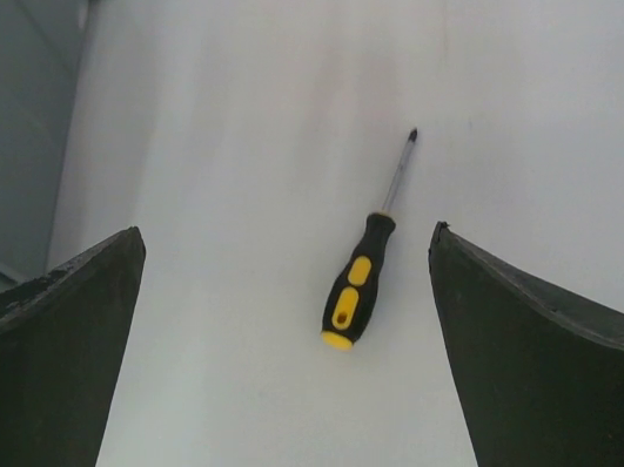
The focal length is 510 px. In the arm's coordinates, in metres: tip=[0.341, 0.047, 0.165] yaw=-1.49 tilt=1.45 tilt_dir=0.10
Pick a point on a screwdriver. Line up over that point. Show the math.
Screwdriver: pixel (349, 308)
Spot straight below the gripper: (327, 361)
Gap right in the picture ≈ 0.014 m
Gap up in the picture ≈ 0.022 m
Picture right, in the arm's axes = (cos(yaw), sin(yaw)) = (cos(-1.49), sin(-1.49)) = (0.081, -0.997)
Picture up, in the arm's axes = (-sin(yaw), cos(yaw)) = (0.997, 0.081)
Move = gap right × picture right + gap up × picture up = 0.014 × (0.081, -0.997) + 0.022 × (0.997, 0.081) = (0.023, -0.012) m
Target = tip + move = (0.341, 0.047) + (0.023, -0.012) = (0.364, 0.035) m
Length of the move = √(0.023² + (-0.012)²) = 0.026 m
Lined up before the move (within 0.02 m)? 0.026 ≥ 0.02, so no
